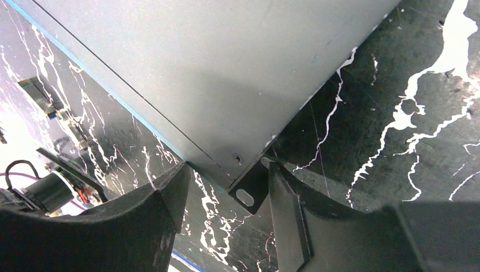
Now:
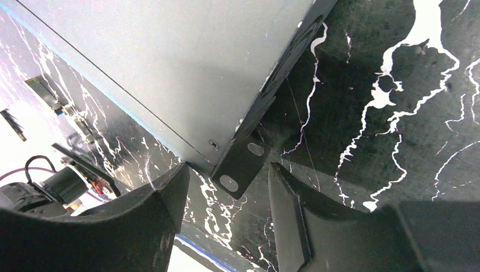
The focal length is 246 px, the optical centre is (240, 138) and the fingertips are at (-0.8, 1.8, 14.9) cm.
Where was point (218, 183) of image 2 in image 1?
[234, 197]
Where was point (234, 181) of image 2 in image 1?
[250, 195]
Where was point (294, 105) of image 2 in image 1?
[313, 122]
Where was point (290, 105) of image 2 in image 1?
[308, 122]
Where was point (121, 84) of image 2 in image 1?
[140, 91]
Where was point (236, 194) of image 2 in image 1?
[252, 208]
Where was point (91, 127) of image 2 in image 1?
[86, 133]
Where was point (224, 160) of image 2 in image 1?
[246, 175]
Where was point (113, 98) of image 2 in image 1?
[126, 105]
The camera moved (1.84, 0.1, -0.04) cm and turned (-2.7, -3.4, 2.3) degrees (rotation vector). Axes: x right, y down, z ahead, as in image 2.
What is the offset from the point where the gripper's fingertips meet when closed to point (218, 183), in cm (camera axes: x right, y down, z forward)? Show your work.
Same point in image 1: (234, 197)
Lens distortion: small
Without the rotation = (234, 197) rotated by (2.7, 3.4, -2.3) degrees = (251, 185)
Shift in x = 251 - 218 = 33 px
Pixels from centre = 251 - 240 = 11 px
Depth = (focal length * move right - pixels from centre * move ahead) / shift = (246 * 1.84 - 11 * (-0.04)) / 33 = (452.64 - (-0.44)) / 33 = 453.08 / 33 = 13.7 cm
Right of the camera = (x - centre x) * depth / focal length = (218 - 240) * 13.7 / 246 = -1.2 cm
Down from the camera = (y - centre y) * depth / focal length = (183 - 138) * 13.7 / 246 = 2.5 cm
Offset = (right, down, depth) - fingertips = (-1.2, 2.5, 13.7) - (-0.8, 1.8, 14.9) = (-0.4, 0.7, -1.2) cm
If I closed now, would that point be between the fingertips? yes
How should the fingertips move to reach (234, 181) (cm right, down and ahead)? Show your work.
Same point in image 1: (250, 195)
Lens distortion: small
Without the rotation = (250, 195) rotated by (2.7, 3.4, -2.3) degrees = (267, 182)
Shift in x = 267 - 234 = 33 px
Pixels from centre = 267 - 240 = 27 px
Depth = (focal length * move right - pixels from centre * move ahead) / shift = (246 * 1.84 - 27 * (-0.04)) / 33 = (452.64 - (-1.08)) / 33 = 453.72 / 33 = 13.7 cm
Right of the camera = (x - centre x) * depth / focal length = (234 - 240) * 13.7 / 246 = -0.3 cm
Down from the camera = (y - centre y) * depth / focal length = (181 - 138) * 13.7 / 246 = 2.4 cm
Offset = (right, down, depth) - fingertips = (-0.3, 2.4, 13.7) - (-0.8, 1.8, 14.9) = (0.5, 0.6, -1.2) cm
If I closed now, would that point be between the fingertips? yes
